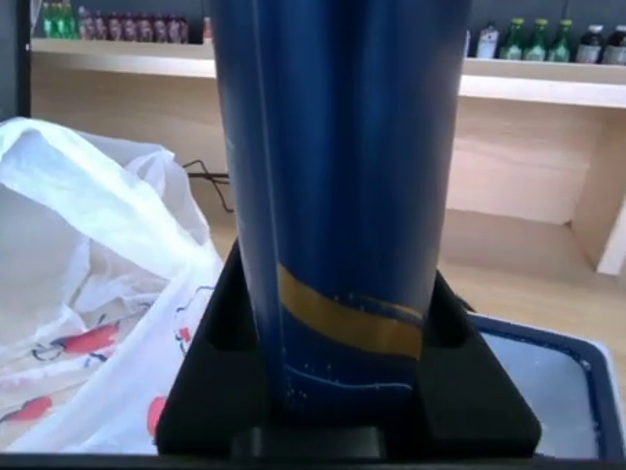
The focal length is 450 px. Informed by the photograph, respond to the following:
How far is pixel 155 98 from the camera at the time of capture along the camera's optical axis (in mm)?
627

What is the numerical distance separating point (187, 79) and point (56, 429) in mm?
478

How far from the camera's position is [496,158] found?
0.548 metres

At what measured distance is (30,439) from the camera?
247 millimetres

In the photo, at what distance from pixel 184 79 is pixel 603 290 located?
54.3 cm

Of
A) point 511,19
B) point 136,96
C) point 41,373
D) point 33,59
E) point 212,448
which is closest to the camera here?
point 212,448

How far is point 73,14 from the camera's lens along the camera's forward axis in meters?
2.357

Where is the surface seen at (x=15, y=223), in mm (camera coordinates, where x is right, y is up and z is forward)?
(-273, 11, 401)

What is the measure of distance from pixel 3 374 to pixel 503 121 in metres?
0.539

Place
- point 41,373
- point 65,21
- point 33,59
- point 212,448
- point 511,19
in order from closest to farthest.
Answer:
point 212,448 → point 41,373 → point 33,59 → point 511,19 → point 65,21

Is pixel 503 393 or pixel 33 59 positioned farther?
pixel 33 59

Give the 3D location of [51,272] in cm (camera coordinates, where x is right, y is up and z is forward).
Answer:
(-24.7, -3.6, 41.5)

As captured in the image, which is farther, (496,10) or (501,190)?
(496,10)

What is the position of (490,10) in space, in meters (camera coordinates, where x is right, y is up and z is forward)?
(0.751, 0.952, 1.946)

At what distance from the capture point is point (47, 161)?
0.346 metres

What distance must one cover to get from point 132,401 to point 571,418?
0.229 meters

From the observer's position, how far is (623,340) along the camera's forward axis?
14.90 inches

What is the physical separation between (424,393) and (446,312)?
24mm

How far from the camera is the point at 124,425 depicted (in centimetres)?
24.5

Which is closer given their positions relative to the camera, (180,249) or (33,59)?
(180,249)

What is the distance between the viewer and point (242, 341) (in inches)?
3.36

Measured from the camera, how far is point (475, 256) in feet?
1.607

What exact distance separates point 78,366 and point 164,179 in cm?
15.8
